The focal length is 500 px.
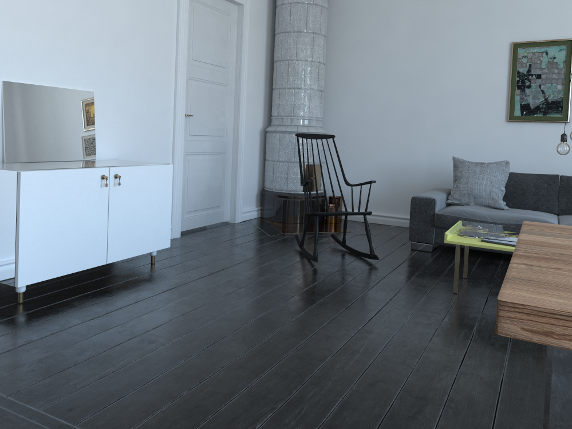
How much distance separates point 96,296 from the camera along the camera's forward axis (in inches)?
118

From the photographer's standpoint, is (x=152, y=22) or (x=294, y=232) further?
(x=294, y=232)

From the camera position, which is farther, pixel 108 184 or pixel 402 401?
pixel 108 184

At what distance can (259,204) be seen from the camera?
598 cm

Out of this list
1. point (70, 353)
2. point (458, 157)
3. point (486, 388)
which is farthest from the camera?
point (458, 157)

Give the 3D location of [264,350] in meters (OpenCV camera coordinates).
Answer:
(-0.10, 0.61, 2.39)

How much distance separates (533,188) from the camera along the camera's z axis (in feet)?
15.5

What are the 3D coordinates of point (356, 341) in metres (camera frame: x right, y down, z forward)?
(0.34, 0.61, 2.52)

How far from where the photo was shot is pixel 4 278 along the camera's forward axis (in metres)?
2.77

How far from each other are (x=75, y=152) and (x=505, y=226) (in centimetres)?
875

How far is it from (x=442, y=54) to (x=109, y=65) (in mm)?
3494

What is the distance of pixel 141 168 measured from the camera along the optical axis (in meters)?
3.40

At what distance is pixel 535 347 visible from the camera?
2.54 metres

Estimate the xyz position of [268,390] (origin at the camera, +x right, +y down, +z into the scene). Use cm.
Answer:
(-7, 67, 203)

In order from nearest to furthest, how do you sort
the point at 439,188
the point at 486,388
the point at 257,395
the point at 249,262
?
1. the point at 257,395
2. the point at 486,388
3. the point at 249,262
4. the point at 439,188

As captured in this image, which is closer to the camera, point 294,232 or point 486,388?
point 486,388

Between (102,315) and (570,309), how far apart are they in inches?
93.8

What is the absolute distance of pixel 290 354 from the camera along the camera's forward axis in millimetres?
2351

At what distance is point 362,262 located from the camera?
406 centimetres

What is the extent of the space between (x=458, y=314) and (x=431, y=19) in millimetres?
3642

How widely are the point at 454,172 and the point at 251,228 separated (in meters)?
2.12

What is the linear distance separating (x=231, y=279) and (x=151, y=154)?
4.78ft

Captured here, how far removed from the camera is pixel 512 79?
5.02 metres
